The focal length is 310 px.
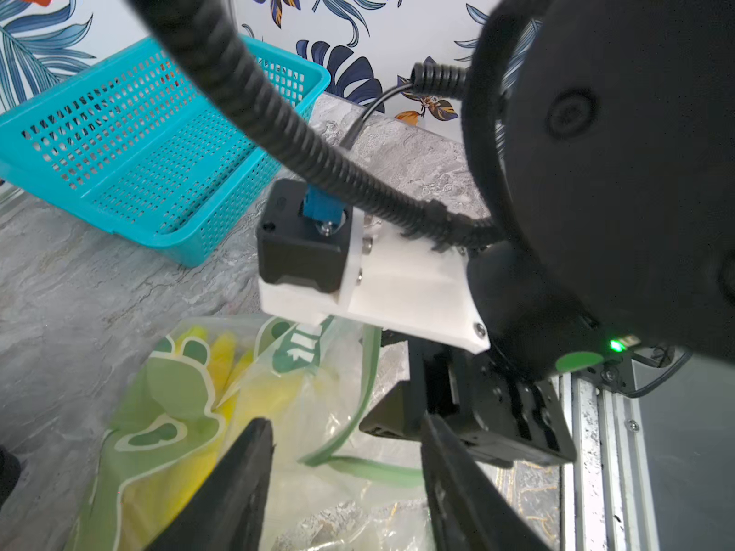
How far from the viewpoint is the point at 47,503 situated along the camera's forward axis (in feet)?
0.807

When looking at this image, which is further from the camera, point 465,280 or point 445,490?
point 465,280

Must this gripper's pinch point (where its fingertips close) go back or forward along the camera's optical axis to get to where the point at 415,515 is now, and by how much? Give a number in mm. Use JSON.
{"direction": "forward", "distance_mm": 197}

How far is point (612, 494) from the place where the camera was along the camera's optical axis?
33.9 centimetres

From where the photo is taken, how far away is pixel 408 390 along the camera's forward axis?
0.136 metres

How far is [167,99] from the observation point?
17.87 inches

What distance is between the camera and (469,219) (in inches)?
4.32

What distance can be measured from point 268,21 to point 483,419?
769mm

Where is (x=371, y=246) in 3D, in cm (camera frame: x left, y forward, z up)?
(-0.1, 11.0, 1.0)

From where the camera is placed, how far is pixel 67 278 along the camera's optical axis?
332mm

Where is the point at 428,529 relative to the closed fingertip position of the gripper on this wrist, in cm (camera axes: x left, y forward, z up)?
(-5.9, 19.4, -16.7)

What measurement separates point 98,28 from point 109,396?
0.497 meters

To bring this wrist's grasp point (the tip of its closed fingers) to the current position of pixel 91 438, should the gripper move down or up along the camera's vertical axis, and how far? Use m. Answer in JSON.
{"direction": "down", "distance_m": 0.093}

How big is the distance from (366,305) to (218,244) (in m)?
0.342

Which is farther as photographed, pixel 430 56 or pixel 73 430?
pixel 430 56

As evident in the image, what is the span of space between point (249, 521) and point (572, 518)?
36.8 centimetres

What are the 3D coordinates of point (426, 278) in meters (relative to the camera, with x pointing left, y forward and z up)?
(-0.022, 0.117, -0.001)

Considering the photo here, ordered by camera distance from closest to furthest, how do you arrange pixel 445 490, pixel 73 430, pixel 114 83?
pixel 445 490, pixel 73 430, pixel 114 83

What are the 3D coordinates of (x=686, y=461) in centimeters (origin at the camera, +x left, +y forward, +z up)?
(-34.8, 37.0, -18.9)

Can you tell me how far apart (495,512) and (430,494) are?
0.034 meters

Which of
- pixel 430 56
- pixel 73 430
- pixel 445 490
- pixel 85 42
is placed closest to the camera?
pixel 445 490

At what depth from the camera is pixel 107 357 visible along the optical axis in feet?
0.997

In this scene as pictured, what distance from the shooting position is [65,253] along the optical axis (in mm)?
345

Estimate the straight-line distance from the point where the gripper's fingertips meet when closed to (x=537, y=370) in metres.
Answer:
0.088

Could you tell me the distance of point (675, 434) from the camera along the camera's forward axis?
0.381 m

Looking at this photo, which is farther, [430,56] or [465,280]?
[430,56]
